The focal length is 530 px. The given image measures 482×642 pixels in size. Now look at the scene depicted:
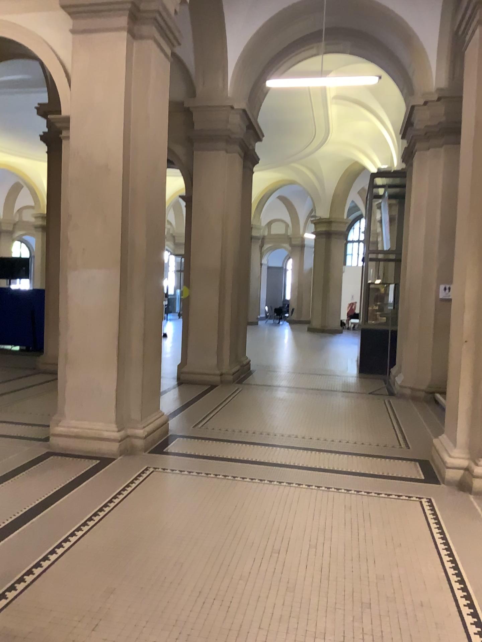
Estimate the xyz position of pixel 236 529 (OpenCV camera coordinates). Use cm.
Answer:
(-3, 142, 352)

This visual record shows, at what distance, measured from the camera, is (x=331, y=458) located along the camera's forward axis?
4941 millimetres

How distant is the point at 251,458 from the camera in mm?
4887

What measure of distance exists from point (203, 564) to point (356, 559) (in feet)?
3.00

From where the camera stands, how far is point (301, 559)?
3160 millimetres

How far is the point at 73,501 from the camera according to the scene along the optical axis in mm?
3842

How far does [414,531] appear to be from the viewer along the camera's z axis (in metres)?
3.60

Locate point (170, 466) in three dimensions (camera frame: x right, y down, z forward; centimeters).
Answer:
(-60, 133, 466)

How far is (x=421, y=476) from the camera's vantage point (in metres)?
4.70

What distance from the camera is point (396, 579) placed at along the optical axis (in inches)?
118

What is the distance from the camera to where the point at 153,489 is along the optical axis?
4.15 m

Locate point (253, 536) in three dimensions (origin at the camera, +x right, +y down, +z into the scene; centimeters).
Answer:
(9, 143, 342)

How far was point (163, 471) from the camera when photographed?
4535 millimetres

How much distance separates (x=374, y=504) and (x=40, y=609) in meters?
2.47
